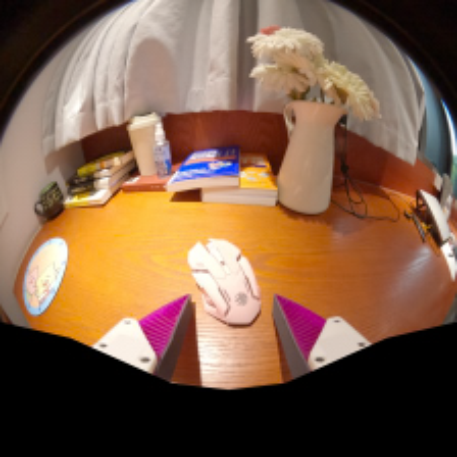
Query: the small white mouse seen at (225, 280), width
Result: 6.0 centimetres
Query: How far is the small white mouse seen at (225, 280) from where the picture was taken?
Result: 18.0 centimetres
